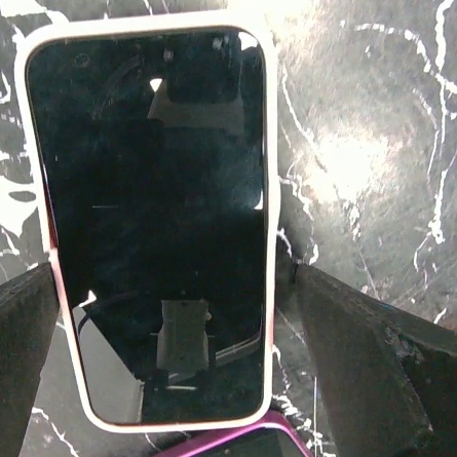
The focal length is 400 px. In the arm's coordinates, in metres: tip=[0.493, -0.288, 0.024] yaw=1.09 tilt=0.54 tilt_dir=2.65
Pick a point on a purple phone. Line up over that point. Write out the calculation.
Purple phone: at (269, 442)
Where the gripper would land: (178, 273)
Error right in the image: about 0.039 m
Error up in the image: about -0.077 m
Image right, in the arm's axes = (cos(yaw), sin(yaw)) = (cos(1.09), sin(1.09)) = (0.462, 0.887)
Image up, in the arm's axes = (-sin(yaw), cos(yaw)) = (-0.887, 0.462)
Move = error right * image right + error up * image up = 0.039 * (0.462, 0.887) + (-0.077) * (-0.887, 0.462) = (0.086, -0.001) m
Target = tip + move = (0.493, -0.288) + (0.086, -0.001) = (0.579, -0.289) m
Length of the move = sqrt(0.086^2 + (-0.001)^2) = 0.086 m
Lined up already (within 0.02 m)? 0.086 >= 0.02, so no
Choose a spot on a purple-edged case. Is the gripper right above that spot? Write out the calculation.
Purple-edged case: at (207, 441)
Where the gripper would land: (178, 273)
Error right in the image: about 0.013 m
Error up in the image: about -0.078 m
Image right, in the arm's axes = (cos(yaw), sin(yaw)) = (cos(1.09), sin(1.09)) = (0.462, 0.887)
Image up, in the arm's axes = (-sin(yaw), cos(yaw)) = (-0.887, 0.462)
Move = error right * image right + error up * image up = 0.013 * (0.462, 0.887) + (-0.078) * (-0.887, 0.462) = (0.075, -0.025) m
Target = tip + move = (0.493, -0.288) + (0.075, -0.025) = (0.568, -0.313) m
Length of the move = sqrt(0.075^2 + (-0.025)^2) = 0.079 m
Lined up (within 0.02 m)? 0.079 >= 0.02, so no
